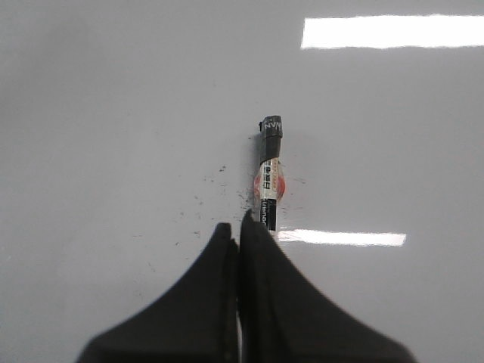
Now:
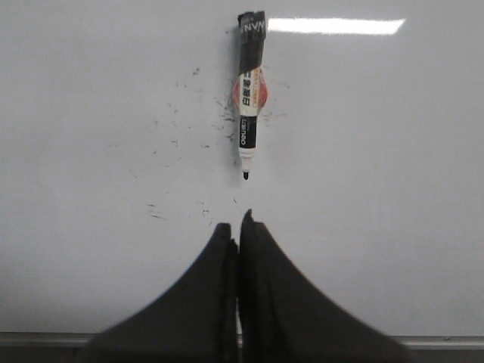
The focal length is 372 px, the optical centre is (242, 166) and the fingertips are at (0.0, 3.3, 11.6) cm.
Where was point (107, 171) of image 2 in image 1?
[127, 262]
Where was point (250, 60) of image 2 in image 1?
[270, 150]
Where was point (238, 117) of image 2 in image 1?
[259, 204]
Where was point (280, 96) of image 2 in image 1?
[297, 191]
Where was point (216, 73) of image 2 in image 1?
[240, 170]
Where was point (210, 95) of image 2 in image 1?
[233, 189]
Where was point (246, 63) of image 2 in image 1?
[266, 152]
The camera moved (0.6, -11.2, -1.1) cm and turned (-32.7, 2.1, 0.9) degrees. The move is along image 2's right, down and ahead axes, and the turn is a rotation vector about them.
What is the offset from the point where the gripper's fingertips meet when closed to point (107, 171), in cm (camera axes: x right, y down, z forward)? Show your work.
Same point in image 1: (127, 262)
Lens distortion: small
With the camera's turn undone = (127, 262) rotated by (32.7, -2.1, -0.9) degrees = (109, 45)
Shift in y = 45 - 171 = -126 px
Pixels from centre = 45 - 166 = -121 px
Depth = (focal length · move down - pixels from centre · move ahead) / shift = (372 · (-11.2) - (-121) · (-1.1)) / (-126) = (-4166.4 - 133.1) / (-126) = -4299.5 / (-126) = 34.1 cm
Right of the camera = (x - centre x) · depth / focal length = (107 - 242) · 34.1 / 372 = -12.4 cm
Down from the camera = (y - centre y) · depth / focal length = (171 - 166) · 34.1 / 372 = 0.5 cm
Offset = (right, down, depth) - fingertips = (-12.4, 0.5, 34.1) - (0.0, 3.3, 11.6) = (-12.4, -2.8, 22.5) cm
Would the fingertips close on that exact spot? no
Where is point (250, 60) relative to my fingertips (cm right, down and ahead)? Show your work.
Same point in image 1: (270, 150)
Lens distortion: small
With the camera's turn undone = (270, 150) rotated by (32.7, -2.1, -0.9) degrees = (258, -96)
Shift in y = -96 - 60 = -156 px
Pixels from centre = -96 - 166 = -262 px
Depth = (focal length · move down - pixels from centre · move ahead) / shift = (372 · (-11.2) - (-262) · (-1.1)) / (-156) = (-4166.4 - 288.2) / (-156) = -4454.6 / (-156) = 28.6 cm
Right of the camera = (x - centre x) · depth / focal length = (250 - 242) · 28.6 / 372 = 0.6 cm
Down from the camera = (y - centre y) · depth / focal length = (60 - 166) · 28.6 / 372 = -8.1 cm
Offset = (right, down, depth) - fingertips = (0.6, -8.1, 28.6) - (0.0, 3.3, 11.6) = (0.6, -11.4, 17.0) cm
Would the fingertips close on that exact spot? no
